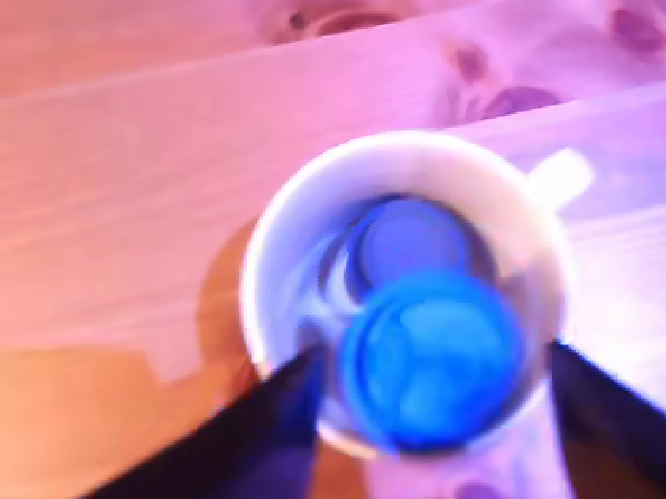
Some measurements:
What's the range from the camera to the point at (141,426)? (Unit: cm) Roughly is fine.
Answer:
Approximately 26 cm.
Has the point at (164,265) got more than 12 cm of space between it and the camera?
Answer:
Yes.
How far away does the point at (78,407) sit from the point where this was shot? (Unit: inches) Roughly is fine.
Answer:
Approximately 10 in.
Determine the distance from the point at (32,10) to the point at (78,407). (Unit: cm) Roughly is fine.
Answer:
Approximately 15 cm.
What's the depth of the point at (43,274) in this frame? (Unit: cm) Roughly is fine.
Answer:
Approximately 27 cm.
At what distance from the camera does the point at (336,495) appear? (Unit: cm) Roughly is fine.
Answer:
Approximately 25 cm.
